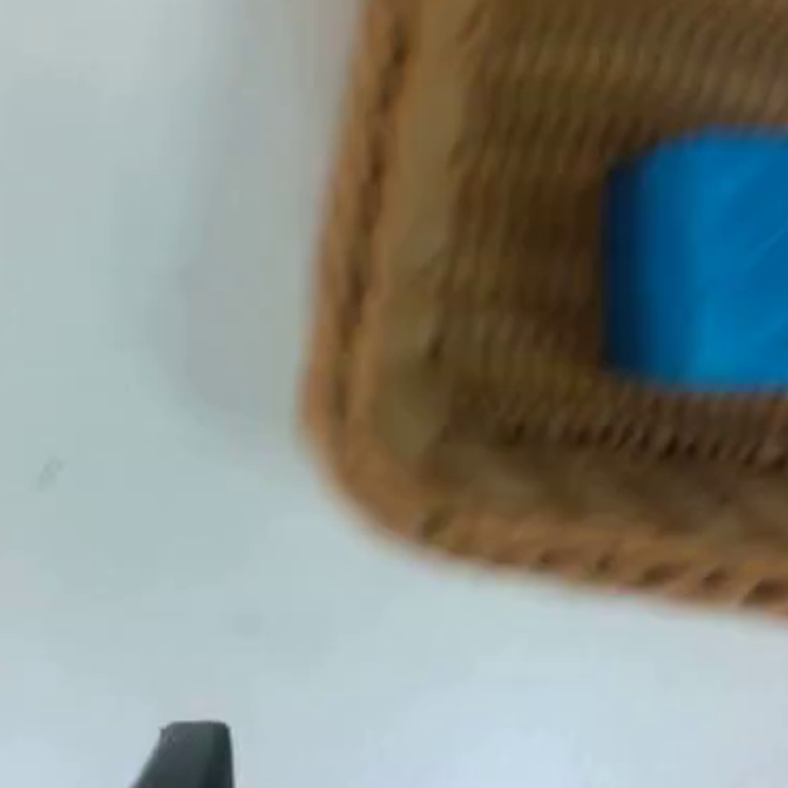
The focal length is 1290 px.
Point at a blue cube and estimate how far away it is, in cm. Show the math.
Position in the image: (772, 255)
Opposite edges: (769, 133), (769, 388)
Span in pixels = 388 - 133 = 255 px
Real span: about 4.8 cm
Distance = focal length * real span / span in pixels = 1290 * 4.8 / 255 = 24.3 cm
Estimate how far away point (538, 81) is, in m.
0.293
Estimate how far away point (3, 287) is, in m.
0.295
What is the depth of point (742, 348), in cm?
24.6
